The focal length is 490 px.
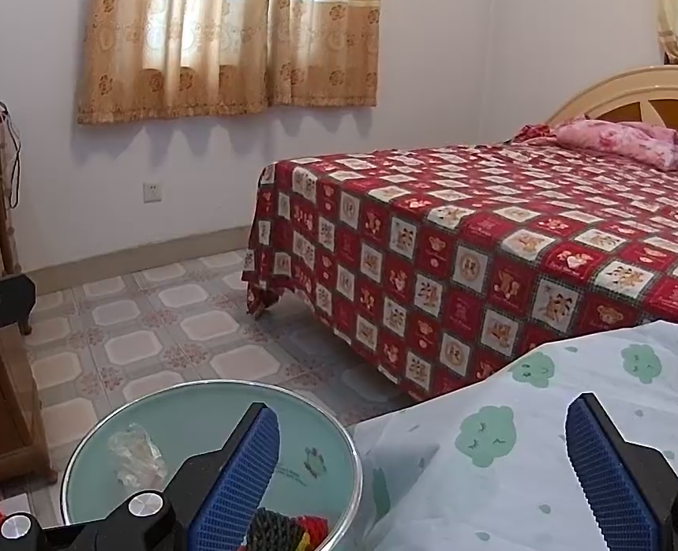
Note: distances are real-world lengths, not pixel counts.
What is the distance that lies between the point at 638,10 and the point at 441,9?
1.21m

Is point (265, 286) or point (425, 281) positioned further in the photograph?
point (265, 286)

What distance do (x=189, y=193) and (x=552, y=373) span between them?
6.941 ft

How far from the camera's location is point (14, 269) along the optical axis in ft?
5.18

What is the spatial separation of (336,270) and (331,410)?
1.274 ft

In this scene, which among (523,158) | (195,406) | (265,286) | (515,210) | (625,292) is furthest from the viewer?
(523,158)

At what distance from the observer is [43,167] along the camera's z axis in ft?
5.88

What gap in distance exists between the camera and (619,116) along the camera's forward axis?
7.660ft

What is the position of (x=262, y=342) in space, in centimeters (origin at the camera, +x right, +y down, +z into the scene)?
(-26.6, 22.7, 165.9)

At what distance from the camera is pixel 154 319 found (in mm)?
1788

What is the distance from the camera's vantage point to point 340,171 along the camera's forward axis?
1324 millimetres

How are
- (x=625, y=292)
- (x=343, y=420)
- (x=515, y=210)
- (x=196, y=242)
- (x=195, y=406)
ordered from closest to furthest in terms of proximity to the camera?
(x=195, y=406)
(x=625, y=292)
(x=515, y=210)
(x=343, y=420)
(x=196, y=242)

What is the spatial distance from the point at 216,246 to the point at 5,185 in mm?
1125

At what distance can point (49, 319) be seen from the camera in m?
1.74

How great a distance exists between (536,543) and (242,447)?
0.757ft

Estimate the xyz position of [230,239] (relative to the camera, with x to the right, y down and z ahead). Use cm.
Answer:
(-56.0, -18.2, 245.5)

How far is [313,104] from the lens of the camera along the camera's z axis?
2.40 meters

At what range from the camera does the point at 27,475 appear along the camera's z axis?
0.97 m

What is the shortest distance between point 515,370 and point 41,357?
1641 mm

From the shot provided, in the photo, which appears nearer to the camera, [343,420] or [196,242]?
[343,420]

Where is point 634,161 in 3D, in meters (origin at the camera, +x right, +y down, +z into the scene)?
(1.371, -0.551, 1.944)

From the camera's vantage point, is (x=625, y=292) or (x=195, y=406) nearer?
(x=195, y=406)

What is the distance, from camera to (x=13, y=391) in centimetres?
89.1
